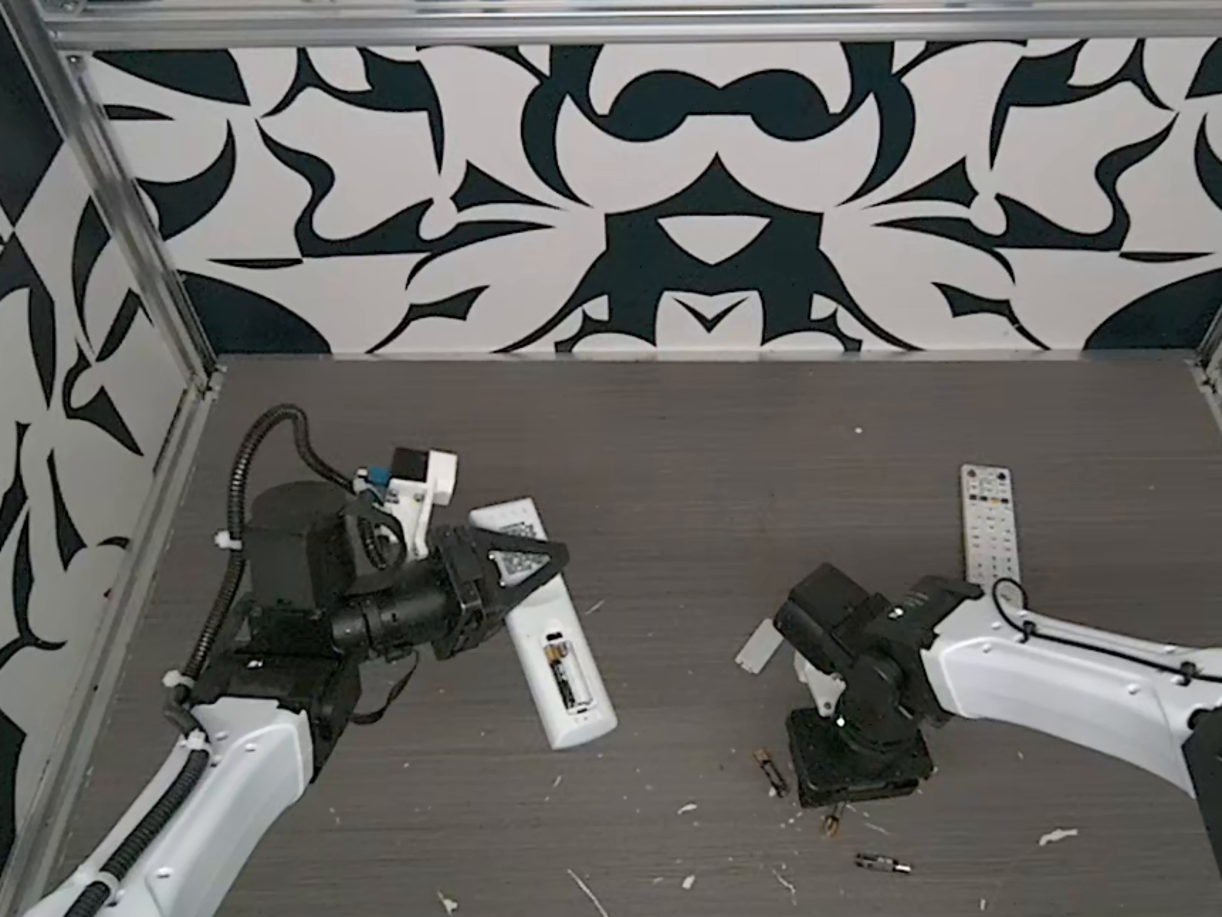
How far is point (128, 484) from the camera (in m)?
1.011
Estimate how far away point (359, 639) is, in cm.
69.6
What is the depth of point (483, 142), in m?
1.071
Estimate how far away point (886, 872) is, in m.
0.863
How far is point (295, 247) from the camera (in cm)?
116.3
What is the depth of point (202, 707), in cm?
58.9
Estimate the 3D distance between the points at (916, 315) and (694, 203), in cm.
29.8
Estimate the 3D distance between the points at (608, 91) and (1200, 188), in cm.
61.8
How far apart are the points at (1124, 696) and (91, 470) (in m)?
0.926
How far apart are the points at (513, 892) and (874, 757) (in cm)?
31.3
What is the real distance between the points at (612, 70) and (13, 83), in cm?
53.8
